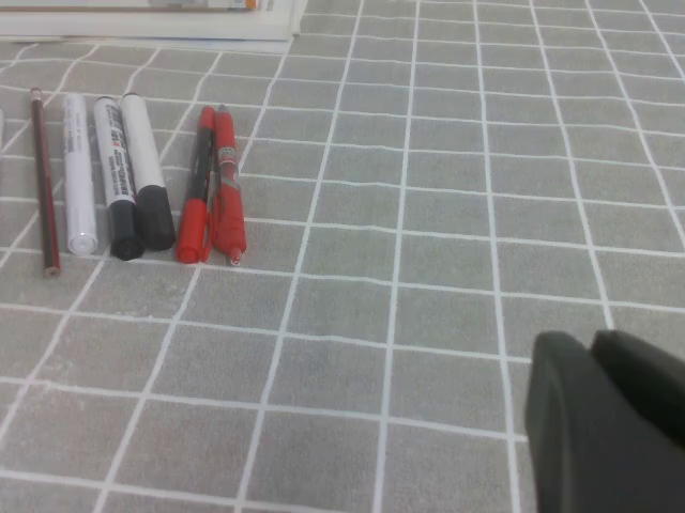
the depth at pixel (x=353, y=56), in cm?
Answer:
48.3 cm from the camera.
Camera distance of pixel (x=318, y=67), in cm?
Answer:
Roughly 46.9 cm.
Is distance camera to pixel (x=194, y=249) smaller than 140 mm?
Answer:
Nope
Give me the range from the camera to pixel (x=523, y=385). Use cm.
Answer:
The depth is 26.3 cm.
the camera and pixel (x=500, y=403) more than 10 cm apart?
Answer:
Yep
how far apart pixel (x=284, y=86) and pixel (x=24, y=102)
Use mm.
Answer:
Estimated: 171 mm.
